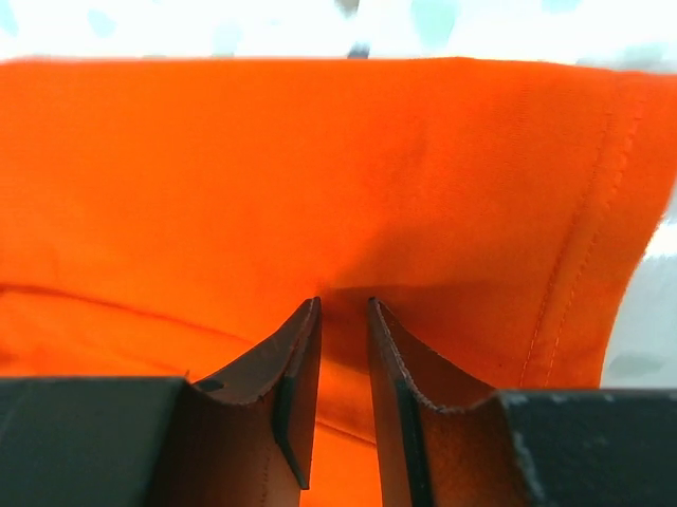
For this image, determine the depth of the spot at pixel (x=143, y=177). Its depth is about 162 millimeters.
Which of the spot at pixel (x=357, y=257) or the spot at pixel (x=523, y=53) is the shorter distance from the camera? The spot at pixel (x=523, y=53) is in front.
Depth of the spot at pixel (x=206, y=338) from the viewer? It's about 173 millimeters away.
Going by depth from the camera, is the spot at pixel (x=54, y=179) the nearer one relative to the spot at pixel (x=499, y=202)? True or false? False.
